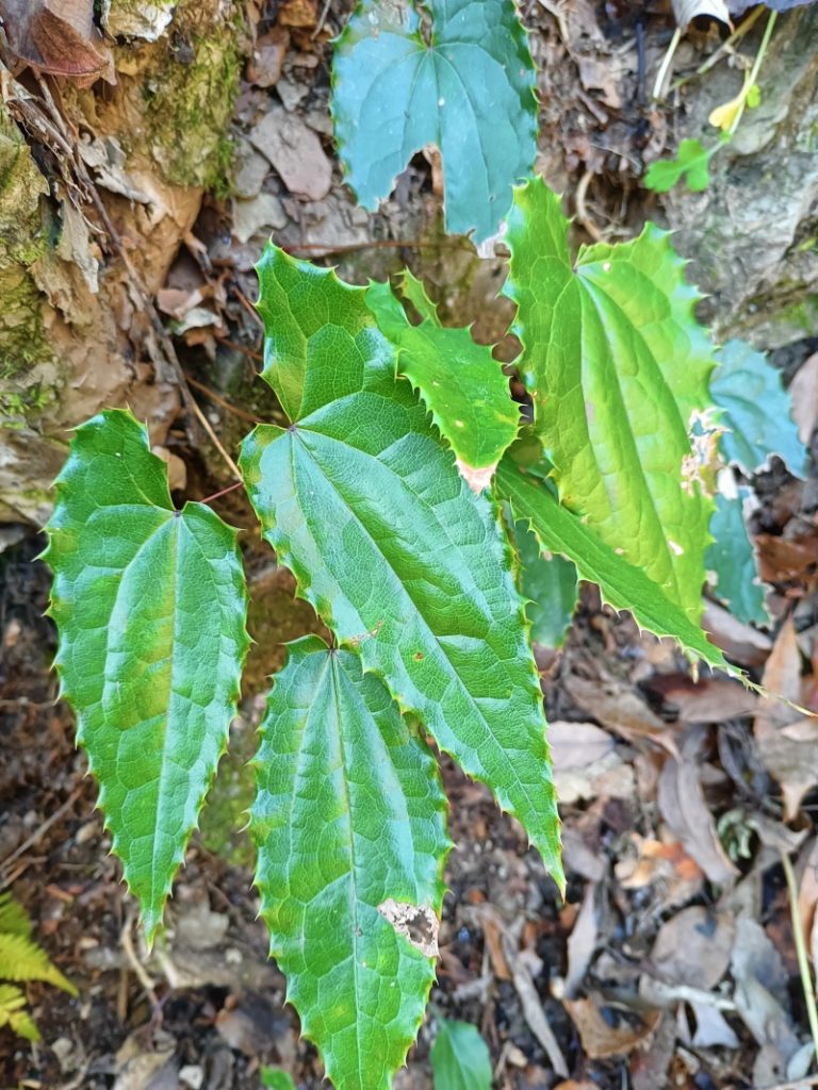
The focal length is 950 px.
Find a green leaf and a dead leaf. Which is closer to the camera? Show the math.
Green leaf: at (394, 539), depth: about 16.3 cm
Dead leaf: at (692, 812), depth: about 28.1 cm
Comparison: 16.3 < 28.1
Closer to the camera: green leaf
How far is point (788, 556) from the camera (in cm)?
28.8
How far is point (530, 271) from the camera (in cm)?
17.2
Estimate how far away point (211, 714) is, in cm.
16.6
